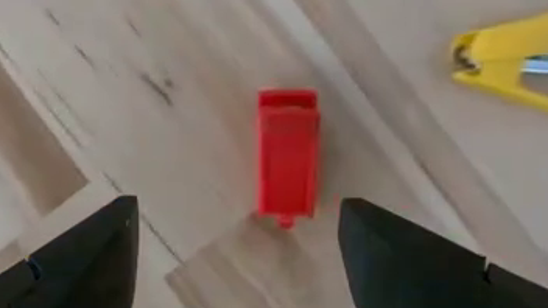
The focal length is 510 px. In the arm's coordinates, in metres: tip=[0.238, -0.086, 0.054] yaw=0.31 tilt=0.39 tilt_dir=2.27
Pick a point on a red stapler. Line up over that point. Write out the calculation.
Red stapler: pixel (288, 153)
Where the gripper would land: (258, 207)
Offset right in the image ≈ 0.008 m
Offset up in the image ≈ 0.016 m
Image right, in the arm's axes = (cos(yaw), sin(yaw)) = (cos(0.31), sin(0.31)) = (0.952, 0.305)
Image up, in the arm's axes = (-sin(yaw), cos(yaw)) = (-0.305, 0.952)
Move = offset right × image right + offset up × image up = 0.008 × (0.952, 0.305) + 0.016 × (-0.305, 0.952) = (0.003, 0.018) m
Goal = tip + move = (0.238, -0.086) + (0.003, 0.018) = (0.241, -0.068) m
Distance to move = √(0.003² + 0.018²) = 0.018 m
Already lined up (within 0.02 m)? 0.018 < 0.02, so yes
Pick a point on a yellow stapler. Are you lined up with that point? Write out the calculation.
Yellow stapler: pixel (534, 56)
Where the gripper would land: (258, 207)
Offset right in the image ≈ 0.077 m
Offset up in the image ≈ 0.043 m
Image right, in the arm's axes = (cos(yaw), sin(yaw)) = (cos(0.31), sin(0.31)) = (0.952, 0.305)
Image up, in the arm's axes = (-sin(yaw), cos(yaw)) = (-0.305, 0.952)
Move = offset right × image right + offset up × image up = 0.077 × (0.952, 0.305) + 0.043 × (-0.305, 0.952) = (0.060, 0.064) m
Goal = tip + move = (0.238, -0.086) + (0.060, 0.064) = (0.298, -0.022) m
Distance to move = √(0.060² + 0.064²) = 0.088 m
Lined up (within 0.02 m)? 0.088 ≥ 0.02, so no
